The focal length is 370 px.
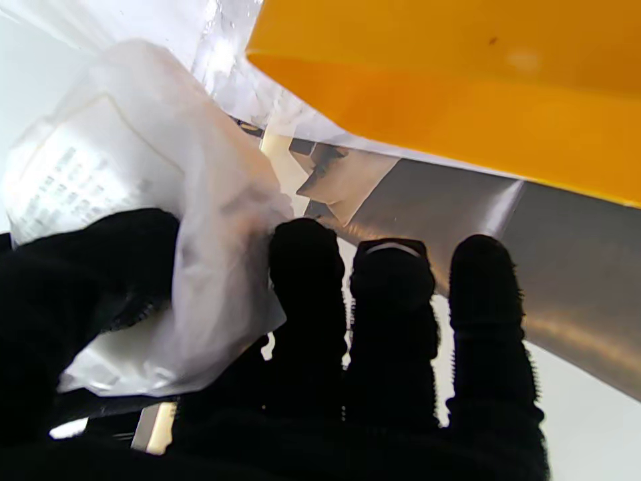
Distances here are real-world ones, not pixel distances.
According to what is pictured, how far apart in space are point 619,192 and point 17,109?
0.860m

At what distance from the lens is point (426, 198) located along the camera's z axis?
577 mm

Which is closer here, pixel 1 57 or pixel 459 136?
pixel 459 136

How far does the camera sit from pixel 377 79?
21.8 cm

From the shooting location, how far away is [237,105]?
2.242 feet

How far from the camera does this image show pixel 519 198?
48.2 centimetres

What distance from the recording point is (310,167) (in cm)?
80.0

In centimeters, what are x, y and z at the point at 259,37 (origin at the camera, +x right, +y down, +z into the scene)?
(-2.4, -7.8, 13.9)

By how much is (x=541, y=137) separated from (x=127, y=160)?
186mm

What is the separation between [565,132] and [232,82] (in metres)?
0.454

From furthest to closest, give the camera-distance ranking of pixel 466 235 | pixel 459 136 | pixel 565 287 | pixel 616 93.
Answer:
pixel 466 235, pixel 565 287, pixel 459 136, pixel 616 93

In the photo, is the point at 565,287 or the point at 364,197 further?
the point at 364,197

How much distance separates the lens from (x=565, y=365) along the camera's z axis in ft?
1.311

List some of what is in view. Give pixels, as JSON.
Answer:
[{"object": "wrapper", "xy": [218, 240]}]

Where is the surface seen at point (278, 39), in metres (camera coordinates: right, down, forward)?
(-0.016, -0.074, 0.134)

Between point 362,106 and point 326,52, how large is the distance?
0.102m

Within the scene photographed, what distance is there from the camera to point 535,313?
0.429m

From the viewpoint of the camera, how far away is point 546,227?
0.449m
